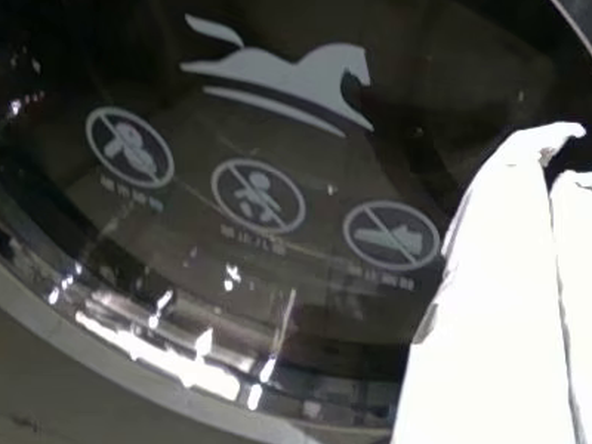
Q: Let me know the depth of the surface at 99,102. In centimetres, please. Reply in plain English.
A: Relative to the camera, the surface at 99,102 sits at a depth of 50 centimetres.
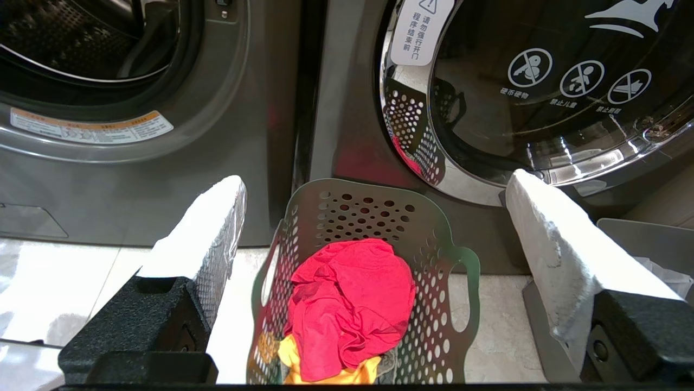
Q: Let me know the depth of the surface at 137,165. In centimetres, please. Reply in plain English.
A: Relative to the camera, the surface at 137,165 sits at a depth of 59 centimetres.
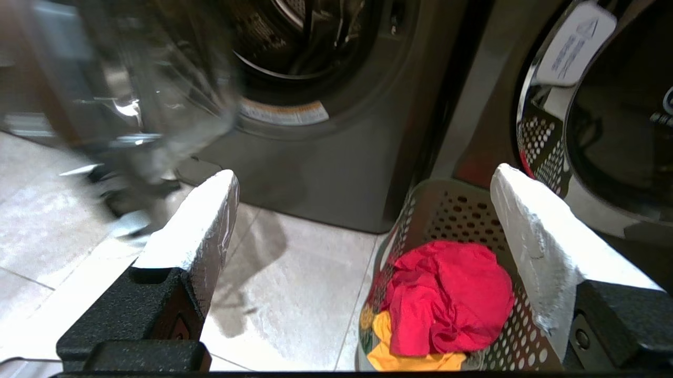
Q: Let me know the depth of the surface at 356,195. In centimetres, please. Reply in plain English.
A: Relative to the camera, the surface at 356,195 sits at a depth of 81 centimetres.
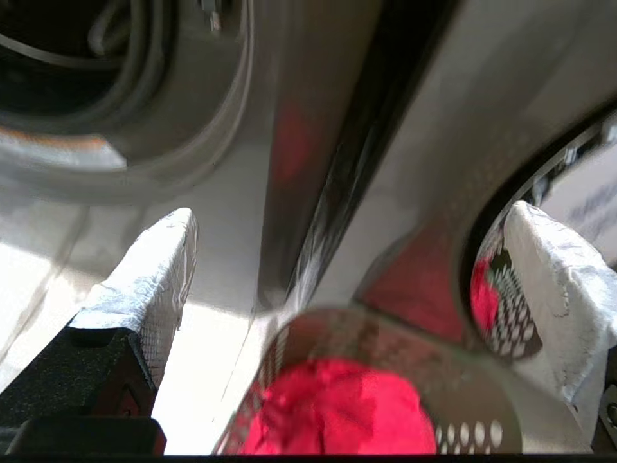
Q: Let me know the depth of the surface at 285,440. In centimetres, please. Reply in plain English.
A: Relative to the camera, the surface at 285,440 sits at a depth of 52 centimetres.
